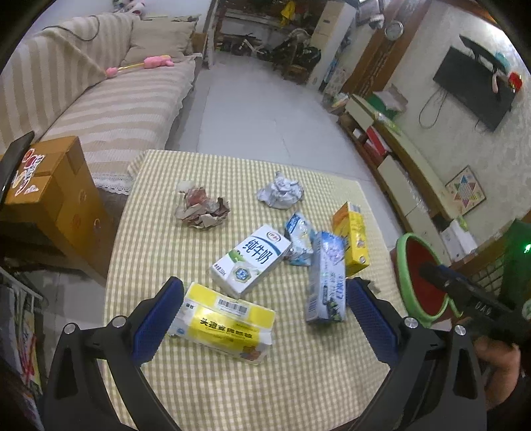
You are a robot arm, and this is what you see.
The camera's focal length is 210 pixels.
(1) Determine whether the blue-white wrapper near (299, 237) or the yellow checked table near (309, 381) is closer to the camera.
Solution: The yellow checked table.
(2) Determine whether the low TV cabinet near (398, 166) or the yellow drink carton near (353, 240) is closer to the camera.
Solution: The yellow drink carton.
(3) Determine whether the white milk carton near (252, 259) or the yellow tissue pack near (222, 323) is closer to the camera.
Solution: The yellow tissue pack.
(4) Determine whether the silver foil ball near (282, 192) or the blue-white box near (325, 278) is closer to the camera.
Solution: The blue-white box.
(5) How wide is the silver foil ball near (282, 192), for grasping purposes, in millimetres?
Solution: 69 mm.
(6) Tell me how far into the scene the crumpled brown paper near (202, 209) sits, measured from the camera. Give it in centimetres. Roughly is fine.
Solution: 29 cm.
